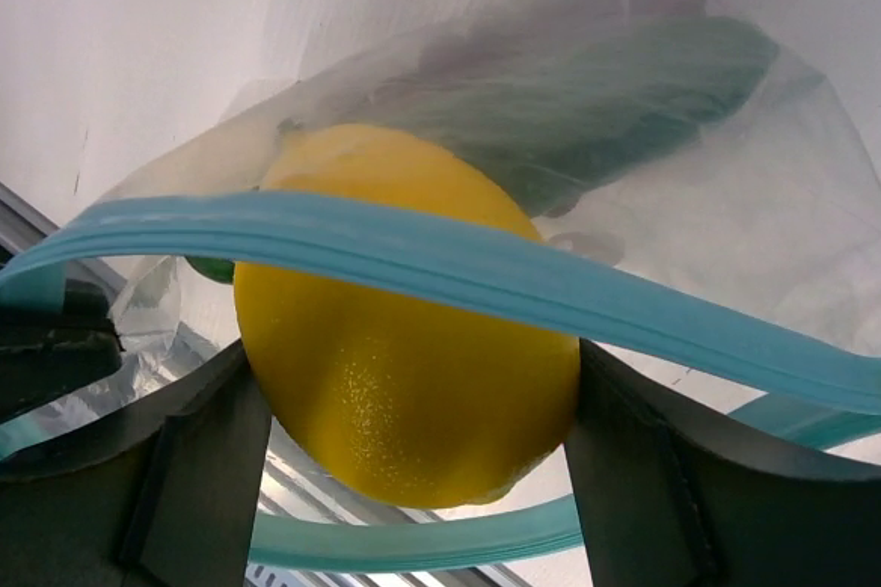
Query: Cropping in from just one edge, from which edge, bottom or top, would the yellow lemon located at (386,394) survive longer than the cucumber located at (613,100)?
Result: top
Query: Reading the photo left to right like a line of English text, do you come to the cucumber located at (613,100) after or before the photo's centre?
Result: after
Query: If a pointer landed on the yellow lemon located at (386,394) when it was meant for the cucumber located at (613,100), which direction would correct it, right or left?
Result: right
